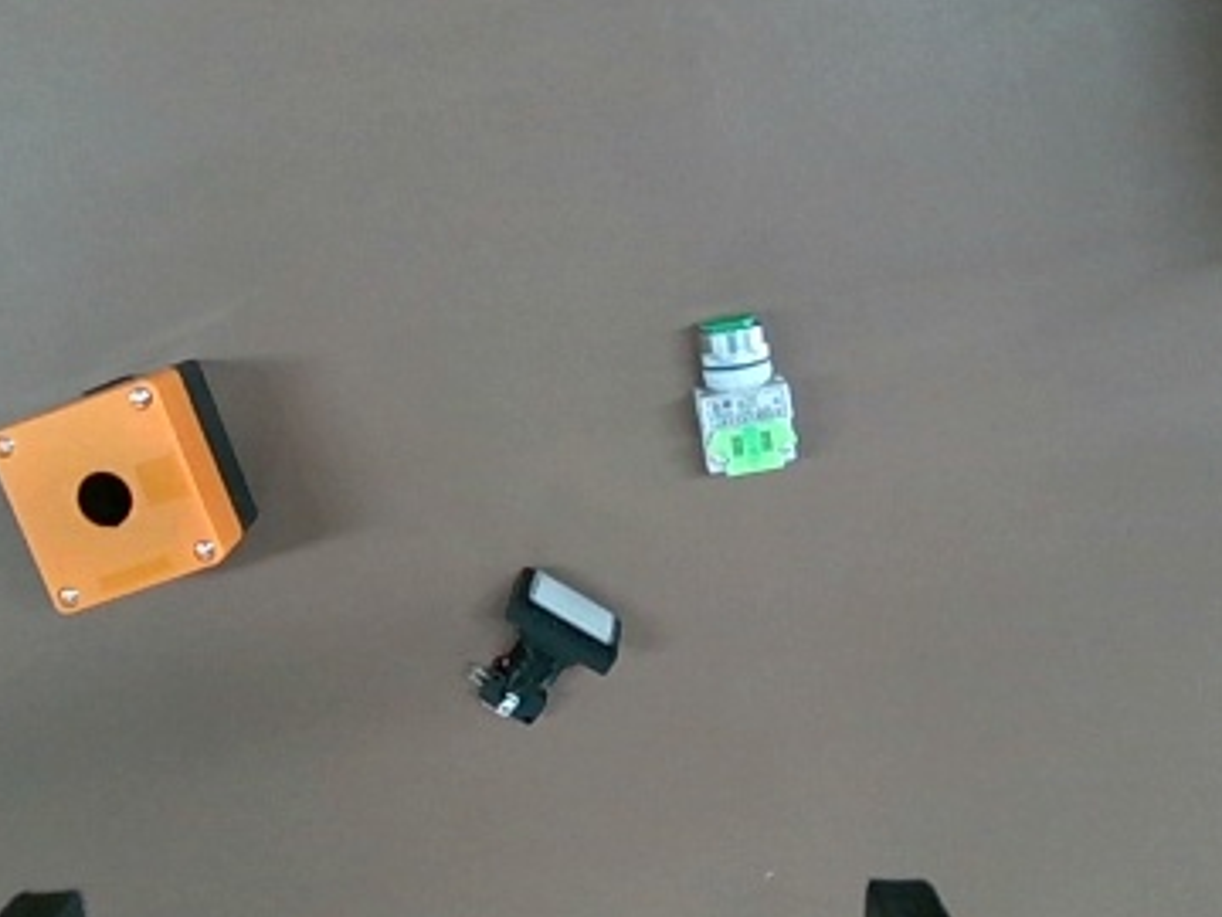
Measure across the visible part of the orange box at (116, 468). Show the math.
Physical size ≈ 7.7 cm
Edges: (88, 395), (161, 582)
Size in pixels = √((161 - 88)² + (582 - 395)²) = 201 px
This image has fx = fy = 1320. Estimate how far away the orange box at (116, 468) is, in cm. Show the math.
Depth = focal length × physical size / size in pixels = 1320 × 7.7 / 201 = 50.6 cm
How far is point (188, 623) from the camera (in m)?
0.580
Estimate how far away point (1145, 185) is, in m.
0.550
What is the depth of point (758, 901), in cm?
60.8
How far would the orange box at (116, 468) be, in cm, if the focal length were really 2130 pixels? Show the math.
Depth = focal length × physical size / size in pixels = 2130 × 7.7 / 201 = 81.6 cm
